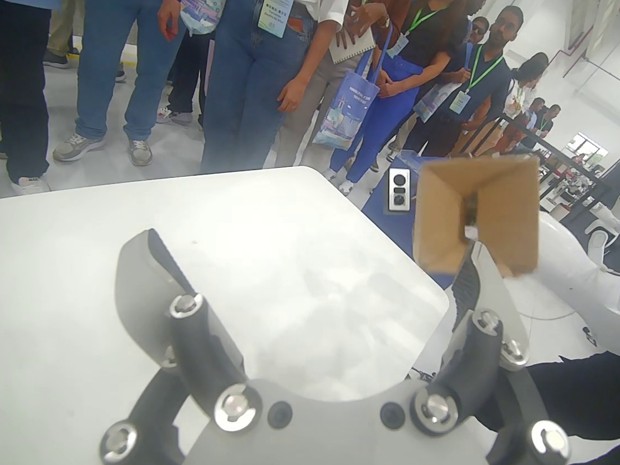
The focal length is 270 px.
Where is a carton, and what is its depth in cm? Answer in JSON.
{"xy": [493, 195], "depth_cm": 19.2}
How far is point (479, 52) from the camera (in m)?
1.670
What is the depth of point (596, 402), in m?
0.556
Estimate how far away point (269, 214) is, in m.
0.615
